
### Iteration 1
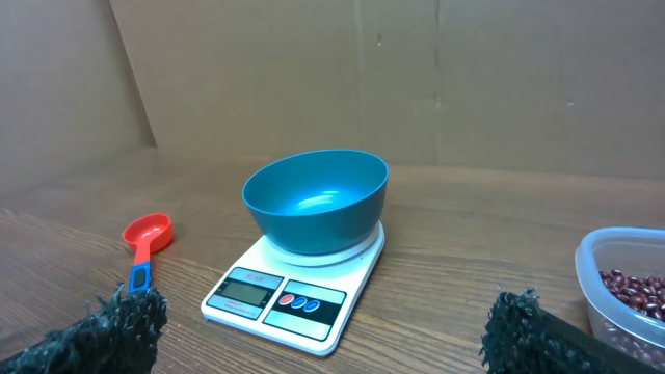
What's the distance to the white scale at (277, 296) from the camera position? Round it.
0.34 m

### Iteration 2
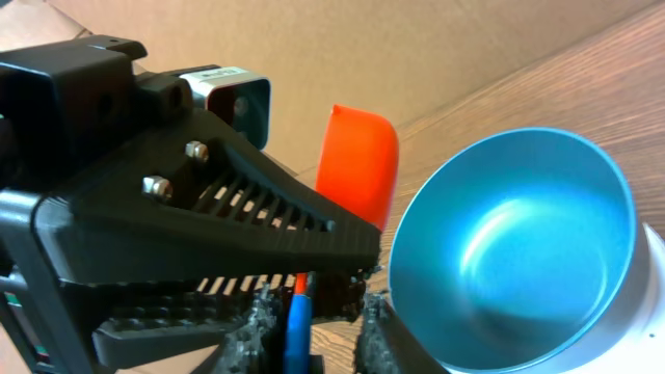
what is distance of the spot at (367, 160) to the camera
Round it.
0.12 m
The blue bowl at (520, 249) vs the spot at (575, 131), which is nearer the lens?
The blue bowl at (520, 249)

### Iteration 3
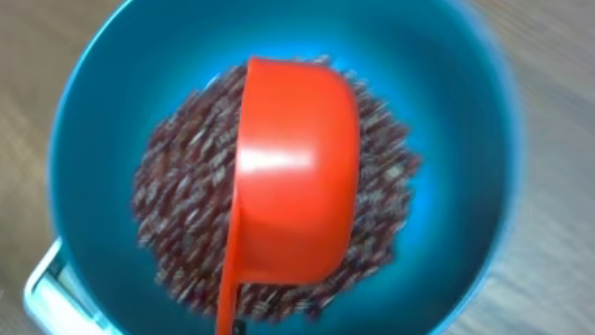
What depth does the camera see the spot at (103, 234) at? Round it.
0.20 m

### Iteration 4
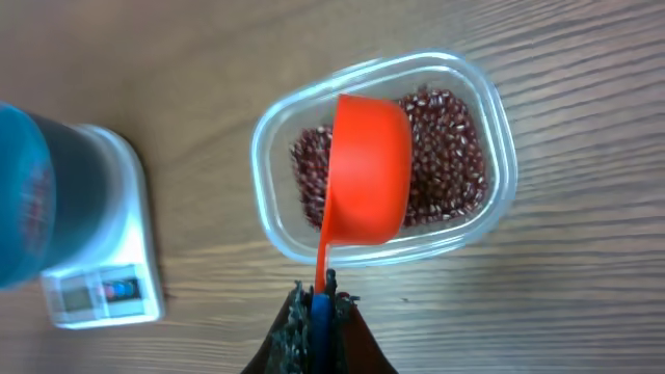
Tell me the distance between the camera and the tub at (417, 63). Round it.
0.20 m
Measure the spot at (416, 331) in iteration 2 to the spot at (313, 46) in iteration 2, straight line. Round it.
0.45 m
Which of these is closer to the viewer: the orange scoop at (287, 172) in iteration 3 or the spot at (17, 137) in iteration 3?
The orange scoop at (287, 172) in iteration 3

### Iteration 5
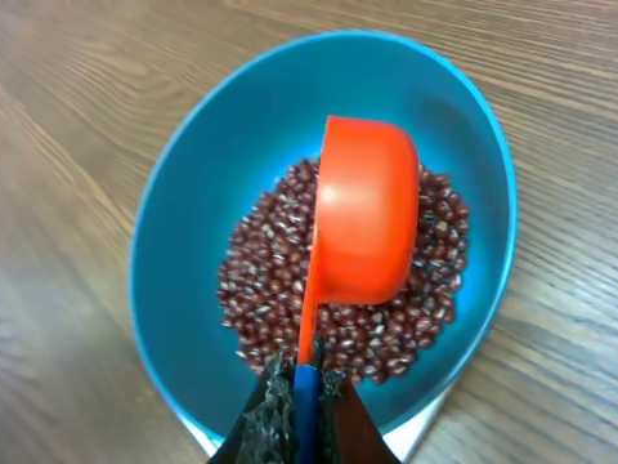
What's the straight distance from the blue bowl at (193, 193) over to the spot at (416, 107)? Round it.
0.12 m
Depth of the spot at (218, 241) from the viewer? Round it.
0.23 m
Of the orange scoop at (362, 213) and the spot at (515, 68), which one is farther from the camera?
The spot at (515, 68)

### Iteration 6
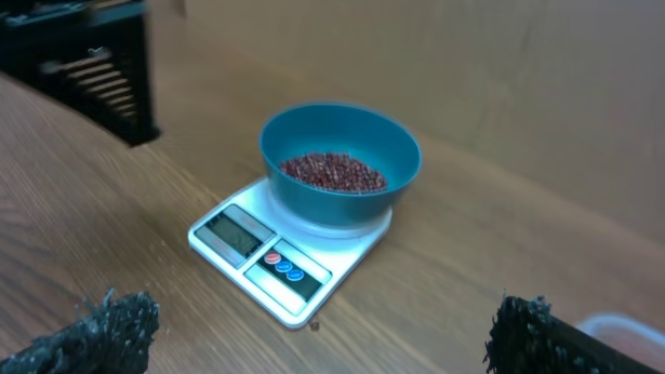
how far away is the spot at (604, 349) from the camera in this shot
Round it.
0.07 m
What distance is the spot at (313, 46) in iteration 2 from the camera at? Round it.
0.54 m
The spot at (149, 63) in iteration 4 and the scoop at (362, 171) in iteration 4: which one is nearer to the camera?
The scoop at (362, 171) in iteration 4
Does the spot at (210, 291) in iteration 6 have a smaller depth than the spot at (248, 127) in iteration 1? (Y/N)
Y
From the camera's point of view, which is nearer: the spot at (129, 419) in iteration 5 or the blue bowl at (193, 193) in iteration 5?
The blue bowl at (193, 193) in iteration 5
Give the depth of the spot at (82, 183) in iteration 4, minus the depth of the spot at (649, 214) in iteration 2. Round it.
0.06 m
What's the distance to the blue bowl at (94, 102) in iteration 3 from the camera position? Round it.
0.20 m
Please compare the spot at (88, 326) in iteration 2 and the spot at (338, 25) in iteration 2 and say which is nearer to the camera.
The spot at (88, 326) in iteration 2
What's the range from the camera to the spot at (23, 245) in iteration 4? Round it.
0.36 m
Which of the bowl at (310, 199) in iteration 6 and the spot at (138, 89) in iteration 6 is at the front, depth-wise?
The spot at (138, 89) in iteration 6
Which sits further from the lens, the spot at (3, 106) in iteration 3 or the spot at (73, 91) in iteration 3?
The spot at (3, 106) in iteration 3
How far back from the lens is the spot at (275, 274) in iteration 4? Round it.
0.31 m
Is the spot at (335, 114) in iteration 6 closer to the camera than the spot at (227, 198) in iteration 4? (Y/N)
N
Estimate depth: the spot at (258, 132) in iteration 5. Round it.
0.22 m
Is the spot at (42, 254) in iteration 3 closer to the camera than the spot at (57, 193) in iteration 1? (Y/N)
Y
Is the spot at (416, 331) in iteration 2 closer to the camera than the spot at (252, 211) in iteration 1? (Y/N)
Y
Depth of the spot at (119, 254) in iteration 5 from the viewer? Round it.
0.36 m
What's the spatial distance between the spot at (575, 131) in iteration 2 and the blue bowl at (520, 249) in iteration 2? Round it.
0.15 m
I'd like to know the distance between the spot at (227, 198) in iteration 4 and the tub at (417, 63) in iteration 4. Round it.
0.22 m
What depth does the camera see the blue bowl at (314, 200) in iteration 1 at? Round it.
0.47 m
